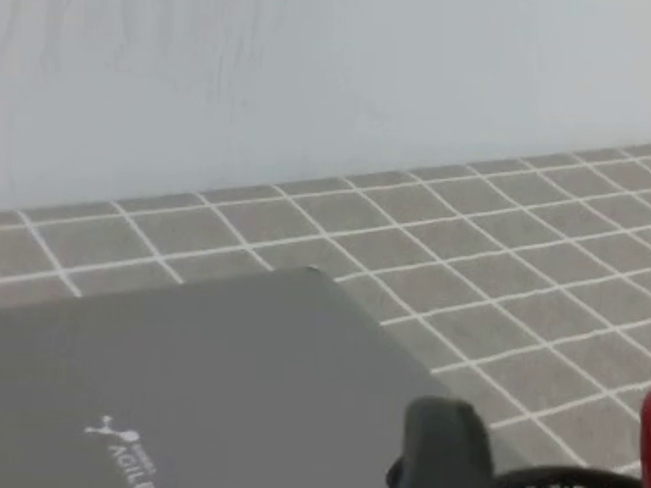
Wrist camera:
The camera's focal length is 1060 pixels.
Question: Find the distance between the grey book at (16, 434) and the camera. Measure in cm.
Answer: 37.2 cm

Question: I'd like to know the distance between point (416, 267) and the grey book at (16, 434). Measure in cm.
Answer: 23.4 cm

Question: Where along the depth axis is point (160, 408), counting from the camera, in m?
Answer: 0.399 m

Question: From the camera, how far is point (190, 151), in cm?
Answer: 56.1 cm

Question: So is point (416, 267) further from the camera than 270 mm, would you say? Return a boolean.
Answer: True

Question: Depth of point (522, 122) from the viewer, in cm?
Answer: 68.4 cm

